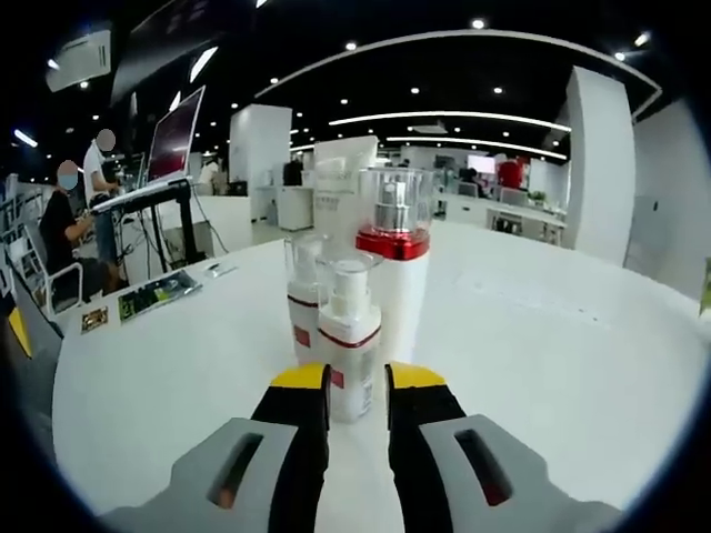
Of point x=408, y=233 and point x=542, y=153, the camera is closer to point x=408, y=233.
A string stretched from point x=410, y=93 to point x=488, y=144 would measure 7.5ft.
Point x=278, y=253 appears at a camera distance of 1.6ft.
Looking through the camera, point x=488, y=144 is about 14.4ft away.
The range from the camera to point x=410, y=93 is 11.4ft.
